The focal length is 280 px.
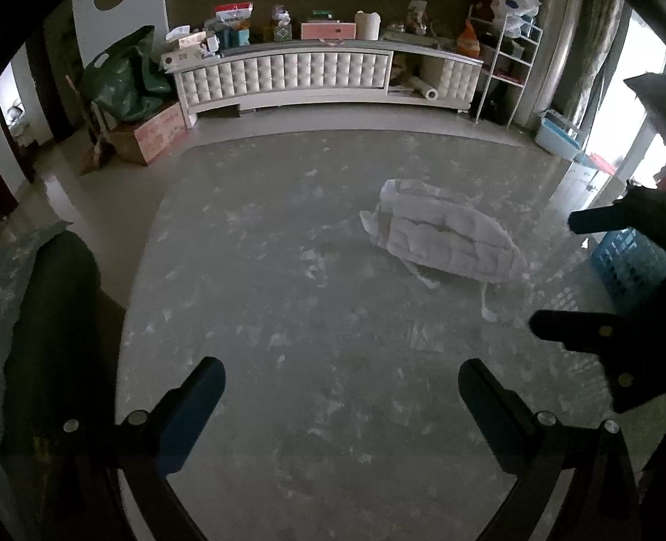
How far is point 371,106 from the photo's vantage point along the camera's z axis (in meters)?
1.345

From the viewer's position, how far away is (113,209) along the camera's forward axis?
0.872 metres

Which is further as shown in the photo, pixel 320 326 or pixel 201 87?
pixel 201 87

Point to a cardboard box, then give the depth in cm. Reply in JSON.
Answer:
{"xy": [155, 133], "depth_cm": 97.7}

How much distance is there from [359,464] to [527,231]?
30.8cm

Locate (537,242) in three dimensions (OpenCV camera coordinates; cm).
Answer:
(24.4, -3.5, 26.5)

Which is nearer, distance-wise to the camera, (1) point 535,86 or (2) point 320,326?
(2) point 320,326

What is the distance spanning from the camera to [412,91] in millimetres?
1334

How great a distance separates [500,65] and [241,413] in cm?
204.9

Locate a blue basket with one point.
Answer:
(629, 264)

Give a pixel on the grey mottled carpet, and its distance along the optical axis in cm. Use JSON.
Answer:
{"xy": [291, 291], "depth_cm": 21.9}

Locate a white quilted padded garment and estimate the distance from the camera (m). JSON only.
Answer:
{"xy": [449, 237], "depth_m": 0.237}

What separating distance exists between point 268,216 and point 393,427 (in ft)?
0.709

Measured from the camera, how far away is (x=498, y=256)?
22.4 centimetres

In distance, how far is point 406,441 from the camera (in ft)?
0.515

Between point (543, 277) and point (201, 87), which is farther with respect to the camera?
point (201, 87)

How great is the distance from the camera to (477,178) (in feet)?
1.059

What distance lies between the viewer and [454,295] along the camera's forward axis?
0.222m

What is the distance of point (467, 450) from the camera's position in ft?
0.492

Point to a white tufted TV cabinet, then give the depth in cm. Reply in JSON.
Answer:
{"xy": [286, 79], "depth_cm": 113.1}

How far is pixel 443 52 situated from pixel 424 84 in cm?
27.0

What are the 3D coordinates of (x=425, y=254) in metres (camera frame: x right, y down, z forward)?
(0.081, -0.014, 0.234)
